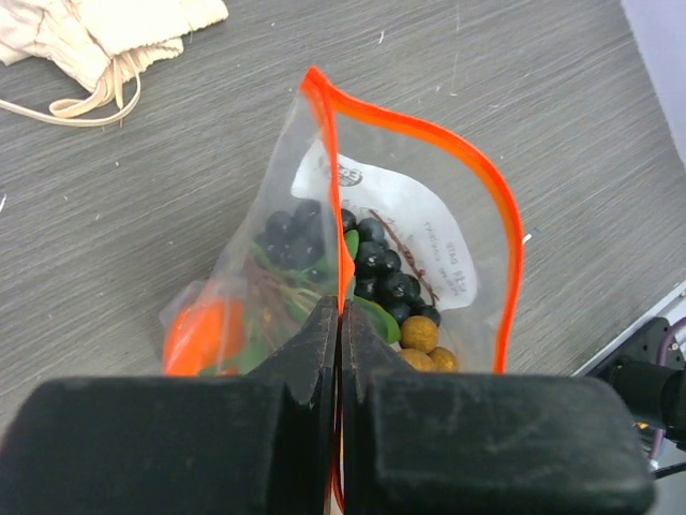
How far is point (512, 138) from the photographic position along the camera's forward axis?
1.439 feet

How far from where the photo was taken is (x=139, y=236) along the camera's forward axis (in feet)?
1.041

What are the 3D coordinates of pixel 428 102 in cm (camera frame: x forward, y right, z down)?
(40.6, 8.2, -15.2)

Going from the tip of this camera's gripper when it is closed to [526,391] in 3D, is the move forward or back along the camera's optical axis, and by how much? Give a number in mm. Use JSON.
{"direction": "back", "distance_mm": 115}

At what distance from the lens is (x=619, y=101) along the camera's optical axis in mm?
494

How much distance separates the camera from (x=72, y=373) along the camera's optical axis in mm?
299

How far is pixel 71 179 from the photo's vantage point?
0.996 feet

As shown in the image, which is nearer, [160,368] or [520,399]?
[520,399]

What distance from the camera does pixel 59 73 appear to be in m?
0.303

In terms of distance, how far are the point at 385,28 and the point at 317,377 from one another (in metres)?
0.398

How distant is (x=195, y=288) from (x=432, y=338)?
0.622 ft

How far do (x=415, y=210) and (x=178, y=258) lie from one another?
19.3 cm

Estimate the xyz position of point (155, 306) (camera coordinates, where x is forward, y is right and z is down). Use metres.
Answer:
(0.319, -0.143, 0.036)

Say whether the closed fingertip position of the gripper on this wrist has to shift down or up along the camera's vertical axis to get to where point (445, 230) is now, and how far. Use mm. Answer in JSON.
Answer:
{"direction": "up", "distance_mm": 33}

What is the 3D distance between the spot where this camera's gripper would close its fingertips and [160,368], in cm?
22.8

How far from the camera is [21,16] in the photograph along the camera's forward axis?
270mm

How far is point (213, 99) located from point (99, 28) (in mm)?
88

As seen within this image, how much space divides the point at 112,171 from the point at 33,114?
6.0 centimetres

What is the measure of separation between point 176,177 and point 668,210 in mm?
564

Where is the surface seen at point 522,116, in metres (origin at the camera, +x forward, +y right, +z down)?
(0.444, 0.191, -0.152)

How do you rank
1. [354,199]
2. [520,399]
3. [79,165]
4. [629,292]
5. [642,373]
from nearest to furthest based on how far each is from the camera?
1. [520,399]
2. [354,199]
3. [79,165]
4. [642,373]
5. [629,292]

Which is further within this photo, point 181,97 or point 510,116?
point 510,116

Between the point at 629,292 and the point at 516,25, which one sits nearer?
the point at 516,25

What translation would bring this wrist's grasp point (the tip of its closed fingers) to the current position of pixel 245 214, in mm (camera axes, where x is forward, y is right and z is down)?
(193, -77, -54)

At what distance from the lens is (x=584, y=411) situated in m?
0.033

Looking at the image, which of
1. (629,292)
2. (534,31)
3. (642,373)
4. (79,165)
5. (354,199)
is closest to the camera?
(354,199)

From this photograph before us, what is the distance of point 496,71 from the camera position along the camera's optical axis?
1.429ft
